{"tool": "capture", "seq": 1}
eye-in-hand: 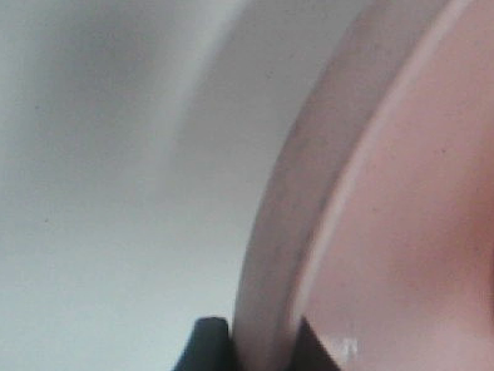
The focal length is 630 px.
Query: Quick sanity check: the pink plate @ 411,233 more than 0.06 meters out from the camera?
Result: Yes
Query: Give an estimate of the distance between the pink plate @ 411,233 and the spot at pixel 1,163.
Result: I get 0.112 meters.
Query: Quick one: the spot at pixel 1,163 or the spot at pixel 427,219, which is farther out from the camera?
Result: It would be the spot at pixel 1,163.
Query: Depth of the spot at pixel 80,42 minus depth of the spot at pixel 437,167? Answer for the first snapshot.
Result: 0.038 meters farther.
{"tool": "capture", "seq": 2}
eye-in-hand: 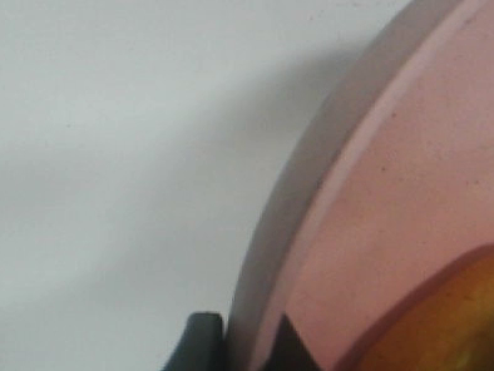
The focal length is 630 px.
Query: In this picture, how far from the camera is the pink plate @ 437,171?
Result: Estimated at 0.136 meters.
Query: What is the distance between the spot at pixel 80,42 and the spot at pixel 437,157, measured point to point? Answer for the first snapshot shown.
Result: Estimated: 0.101 meters.
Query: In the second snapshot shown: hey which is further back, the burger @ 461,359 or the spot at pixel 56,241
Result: The spot at pixel 56,241 sits farther back.
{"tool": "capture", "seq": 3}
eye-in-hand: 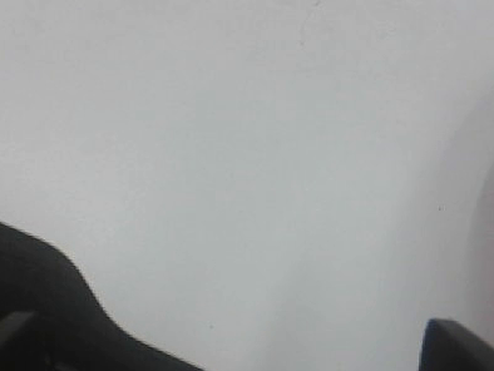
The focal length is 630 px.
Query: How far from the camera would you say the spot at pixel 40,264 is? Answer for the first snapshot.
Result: About 0.192 meters from the camera.
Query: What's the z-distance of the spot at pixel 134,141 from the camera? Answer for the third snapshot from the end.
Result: The spot at pixel 134,141 sits about 0.193 meters away.
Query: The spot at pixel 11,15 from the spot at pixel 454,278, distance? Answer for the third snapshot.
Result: Close to 0.251 meters.
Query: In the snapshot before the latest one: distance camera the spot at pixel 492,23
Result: Close to 0.123 meters.
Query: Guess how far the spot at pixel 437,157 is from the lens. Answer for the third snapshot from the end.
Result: Maybe 0.136 meters.
